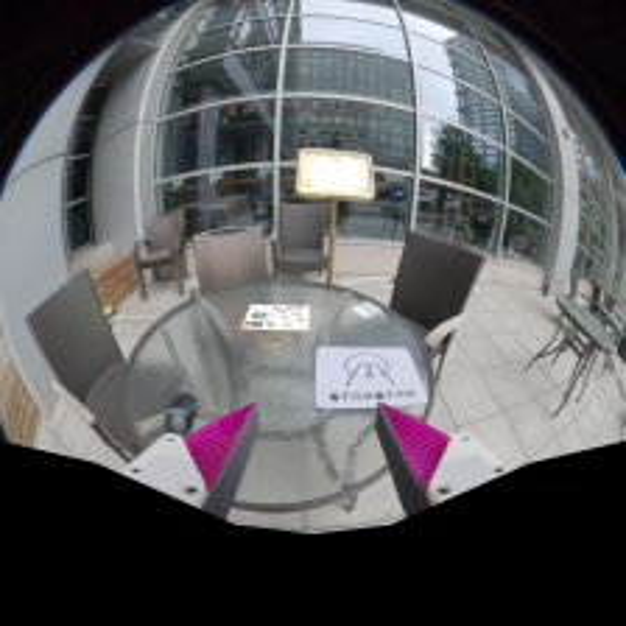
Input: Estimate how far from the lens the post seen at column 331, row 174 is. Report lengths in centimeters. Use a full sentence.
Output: The distance between the lens and the post seen at column 331, row 174 is 119.8 cm.
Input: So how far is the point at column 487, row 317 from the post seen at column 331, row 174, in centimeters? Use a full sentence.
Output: Between the point at column 487, row 317 and the post seen at column 331, row 174, the distance is 247.7 cm.
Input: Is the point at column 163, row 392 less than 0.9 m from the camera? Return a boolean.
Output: true
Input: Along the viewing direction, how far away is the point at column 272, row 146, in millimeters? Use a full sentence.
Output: From the viewpoint of this photo, the point at column 272, row 146 is 2525 mm away.
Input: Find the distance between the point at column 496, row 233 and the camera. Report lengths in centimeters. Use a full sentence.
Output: Relative to the camera, the point at column 496, row 233 sits at a depth of 303.4 cm.
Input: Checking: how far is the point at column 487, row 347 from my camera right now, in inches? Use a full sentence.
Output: The point at column 487, row 347 sits 74.5 in from the camera.
